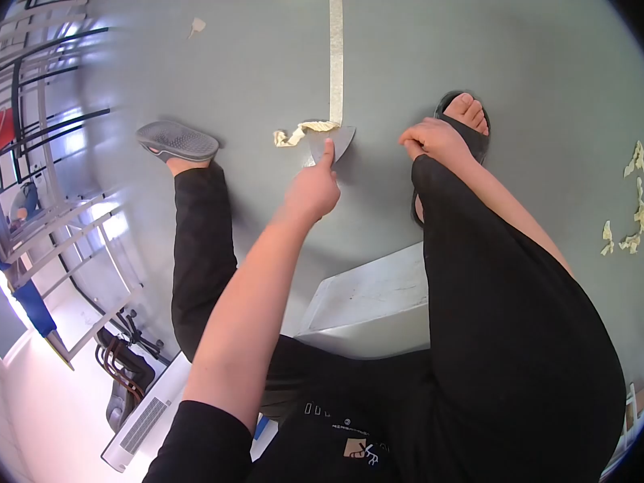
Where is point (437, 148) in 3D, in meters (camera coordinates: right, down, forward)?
(0.156, -0.125, 0.290)

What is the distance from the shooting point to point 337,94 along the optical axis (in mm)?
412

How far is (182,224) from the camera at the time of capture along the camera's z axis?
0.53 metres

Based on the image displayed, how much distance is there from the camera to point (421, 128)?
0.30 meters

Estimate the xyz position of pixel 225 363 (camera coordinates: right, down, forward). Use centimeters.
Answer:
(-10.6, 13.7, 23.8)

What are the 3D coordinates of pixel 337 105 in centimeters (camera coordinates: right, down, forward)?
(3.2, -26.2, 42.6)

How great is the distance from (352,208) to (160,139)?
1.660 feet

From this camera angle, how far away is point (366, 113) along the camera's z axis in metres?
0.42

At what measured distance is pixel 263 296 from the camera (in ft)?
0.95

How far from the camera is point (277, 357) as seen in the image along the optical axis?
476 mm

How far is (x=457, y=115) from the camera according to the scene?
326 mm

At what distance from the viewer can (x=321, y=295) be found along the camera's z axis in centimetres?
60.3

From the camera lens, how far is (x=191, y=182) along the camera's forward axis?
52.9 cm
